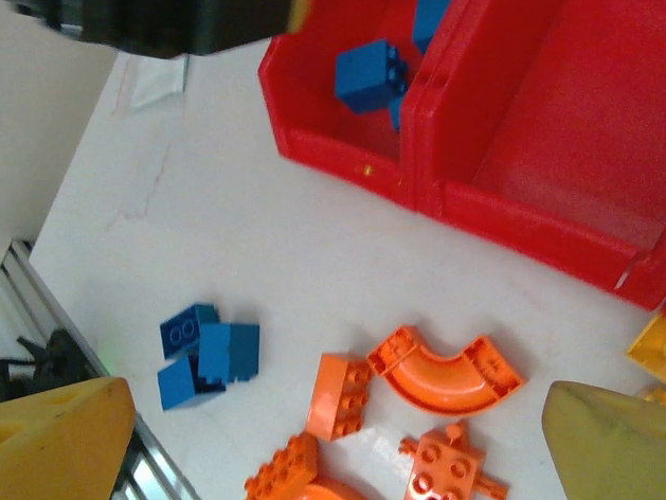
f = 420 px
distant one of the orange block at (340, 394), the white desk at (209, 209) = the white desk
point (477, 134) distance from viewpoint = 9 inches
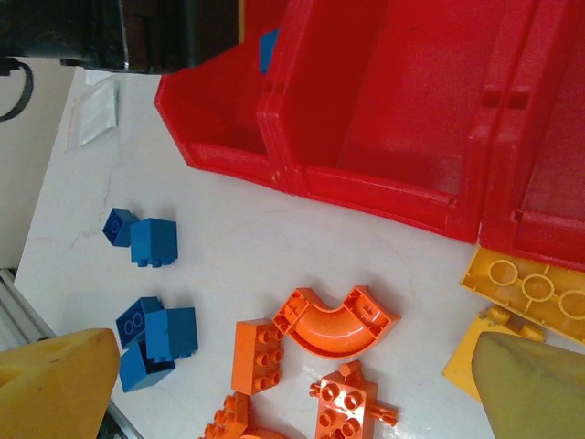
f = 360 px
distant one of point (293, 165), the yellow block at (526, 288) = point (293, 165)
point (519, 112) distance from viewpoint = 5 inches
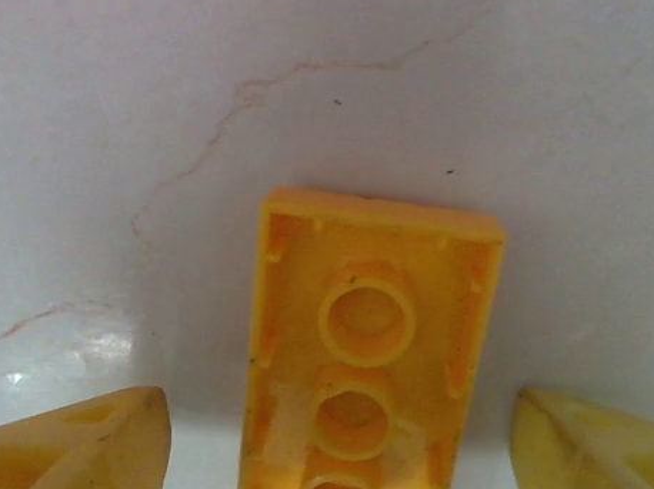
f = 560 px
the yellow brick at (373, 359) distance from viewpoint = 3 inches
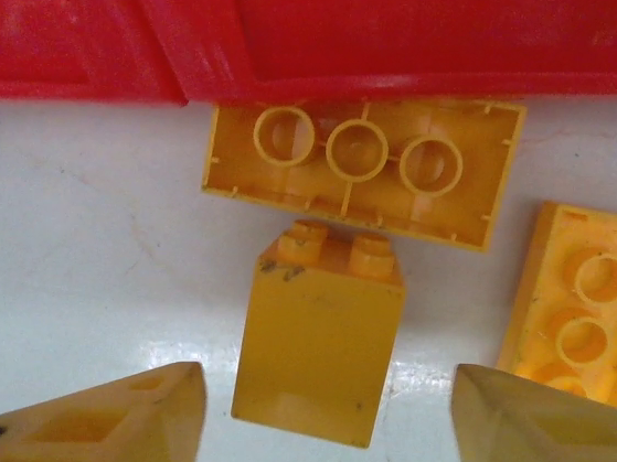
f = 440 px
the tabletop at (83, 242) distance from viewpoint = 5 inches
